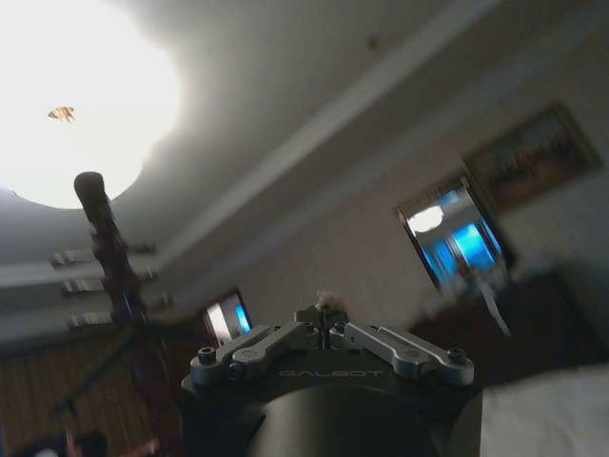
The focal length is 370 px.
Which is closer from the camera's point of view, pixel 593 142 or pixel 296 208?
pixel 593 142

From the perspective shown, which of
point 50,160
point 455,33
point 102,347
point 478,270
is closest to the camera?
point 50,160

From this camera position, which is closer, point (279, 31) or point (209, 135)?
point (279, 31)

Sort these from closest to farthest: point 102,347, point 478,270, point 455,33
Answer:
point 455,33 < point 478,270 < point 102,347

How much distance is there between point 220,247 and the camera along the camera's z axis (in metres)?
4.395

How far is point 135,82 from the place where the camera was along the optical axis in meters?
1.933

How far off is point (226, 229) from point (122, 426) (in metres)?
2.989

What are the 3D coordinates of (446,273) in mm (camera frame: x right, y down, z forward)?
(1327, 388, 3384)

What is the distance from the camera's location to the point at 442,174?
3.434m

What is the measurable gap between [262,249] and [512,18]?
3.331 metres

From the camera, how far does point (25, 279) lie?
333.4 centimetres

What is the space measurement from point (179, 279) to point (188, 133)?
2855 millimetres

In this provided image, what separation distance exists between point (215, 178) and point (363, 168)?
149.6cm

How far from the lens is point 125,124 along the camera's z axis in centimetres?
217.4

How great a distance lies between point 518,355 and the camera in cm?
267.7

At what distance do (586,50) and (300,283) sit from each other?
3329 mm

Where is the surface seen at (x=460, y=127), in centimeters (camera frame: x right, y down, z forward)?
(143.6, -94.1, 334.6)

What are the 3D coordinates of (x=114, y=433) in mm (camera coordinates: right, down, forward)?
(-2312, 2512, 4563)

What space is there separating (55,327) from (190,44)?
3762mm

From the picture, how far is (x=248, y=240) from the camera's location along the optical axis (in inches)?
179.92

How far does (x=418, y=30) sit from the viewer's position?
2468 mm

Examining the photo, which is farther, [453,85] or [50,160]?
[453,85]

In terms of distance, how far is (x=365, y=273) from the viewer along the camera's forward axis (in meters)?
3.878
